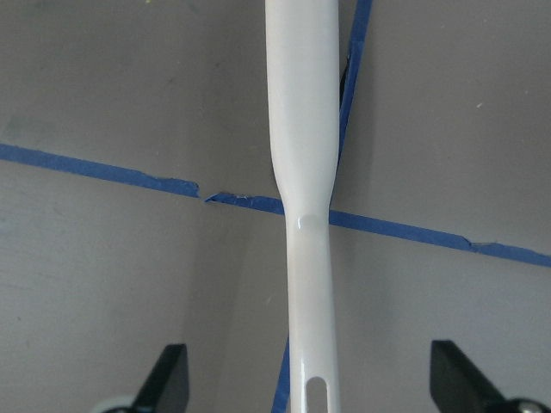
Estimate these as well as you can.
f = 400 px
Prompt: Depth reading at the surface at (x=140, y=378)? In m, please. Return JSON.
Response: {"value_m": 0.270}

Prompt: the surface at (x=97, y=154) further than 0.5 m from cam
Return JSON.
Response: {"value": false}

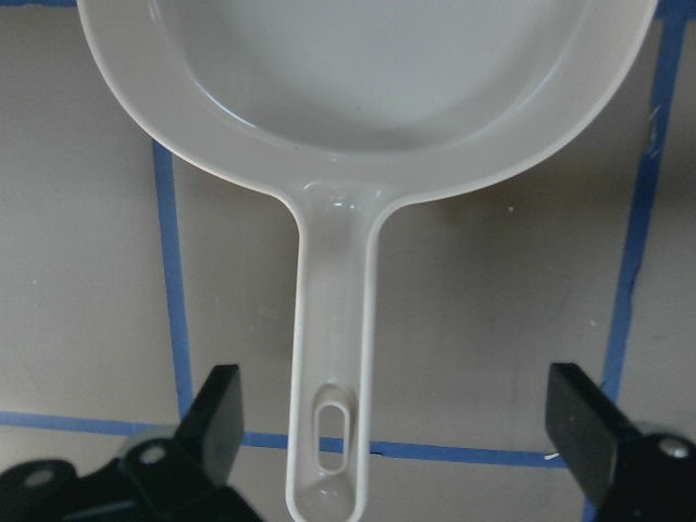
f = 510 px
Prompt: Depth reading at the surface at (x=659, y=342)? In m, please. Return JSON.
Response: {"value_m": 0.264}

Prompt: the surface at (x=324, y=27) further than 0.3 m from cam
Return JSON.
Response: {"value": false}

